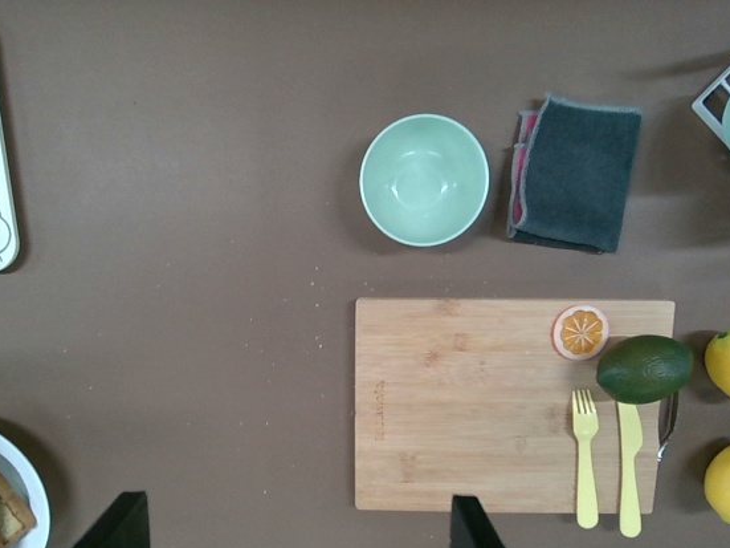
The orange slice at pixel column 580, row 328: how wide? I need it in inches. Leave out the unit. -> 2.2
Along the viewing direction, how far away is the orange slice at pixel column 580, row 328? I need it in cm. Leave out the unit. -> 52.8
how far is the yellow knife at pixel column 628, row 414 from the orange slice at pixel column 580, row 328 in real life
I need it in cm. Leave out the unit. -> 11.0
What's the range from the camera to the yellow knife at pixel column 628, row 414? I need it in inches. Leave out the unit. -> 21.4
